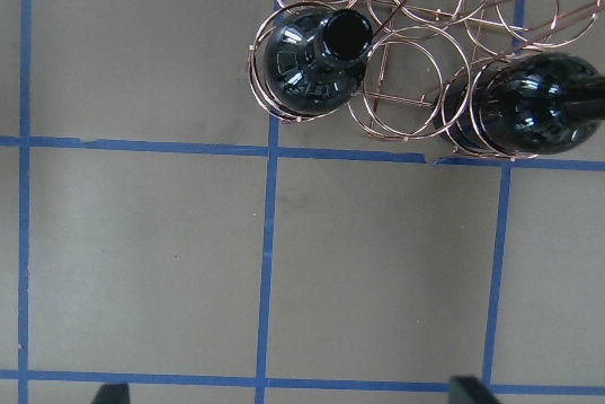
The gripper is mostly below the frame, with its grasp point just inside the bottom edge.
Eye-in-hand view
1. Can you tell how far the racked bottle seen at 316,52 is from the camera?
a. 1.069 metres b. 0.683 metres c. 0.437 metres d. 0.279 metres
d.
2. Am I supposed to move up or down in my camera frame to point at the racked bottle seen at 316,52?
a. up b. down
a.
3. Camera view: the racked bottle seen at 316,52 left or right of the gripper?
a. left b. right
b.
